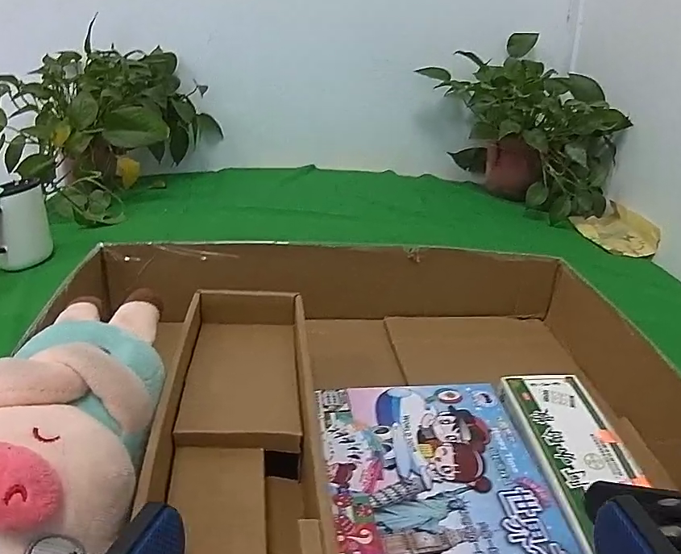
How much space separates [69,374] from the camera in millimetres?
195

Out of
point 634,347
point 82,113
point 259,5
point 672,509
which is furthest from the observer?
point 259,5

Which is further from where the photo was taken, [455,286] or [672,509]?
[455,286]

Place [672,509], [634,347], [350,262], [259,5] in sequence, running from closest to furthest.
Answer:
[672,509], [634,347], [350,262], [259,5]

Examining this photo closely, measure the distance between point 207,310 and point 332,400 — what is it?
0.118 metres

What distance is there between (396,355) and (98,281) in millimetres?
266

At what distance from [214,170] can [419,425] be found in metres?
0.966

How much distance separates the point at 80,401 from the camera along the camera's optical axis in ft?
0.635

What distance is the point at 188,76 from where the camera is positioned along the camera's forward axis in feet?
3.354

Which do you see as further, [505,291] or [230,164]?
[230,164]

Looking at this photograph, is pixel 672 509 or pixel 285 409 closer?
pixel 672 509

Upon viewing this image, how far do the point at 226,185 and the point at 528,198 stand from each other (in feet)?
1.951

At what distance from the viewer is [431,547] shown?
0.651ft

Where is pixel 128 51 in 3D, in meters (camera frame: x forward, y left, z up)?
(0.976, 0.484, 0.527)

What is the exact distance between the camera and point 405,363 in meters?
0.398

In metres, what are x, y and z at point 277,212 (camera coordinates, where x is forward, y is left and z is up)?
(0.800, 0.102, 0.106)

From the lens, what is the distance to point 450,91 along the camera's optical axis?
42.02 inches

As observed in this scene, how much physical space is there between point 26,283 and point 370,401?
1.587 feet

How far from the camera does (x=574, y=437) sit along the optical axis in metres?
0.264

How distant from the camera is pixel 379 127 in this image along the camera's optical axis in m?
1.122

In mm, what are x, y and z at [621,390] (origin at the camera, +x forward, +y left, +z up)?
(347, -227, -86)

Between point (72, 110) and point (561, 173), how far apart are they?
36.91 inches

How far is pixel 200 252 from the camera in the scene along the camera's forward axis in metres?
0.422
